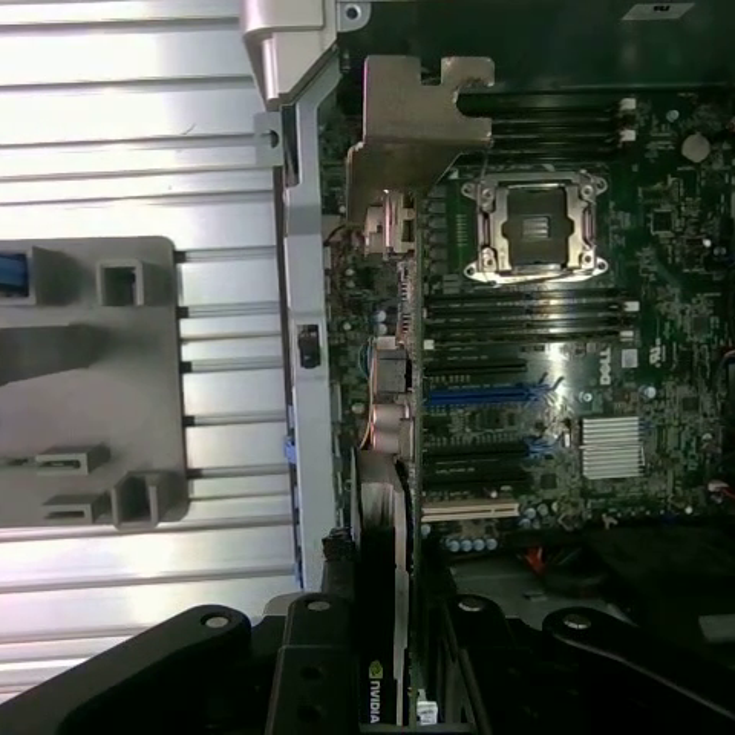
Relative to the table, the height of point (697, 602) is 13.0 cm.
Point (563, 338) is 1.5 cm above the table.
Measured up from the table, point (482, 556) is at 1.8 cm.
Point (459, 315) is 1.6 cm above the table.
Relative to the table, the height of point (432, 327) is 1.7 cm.
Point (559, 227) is 1.7 cm above the table.
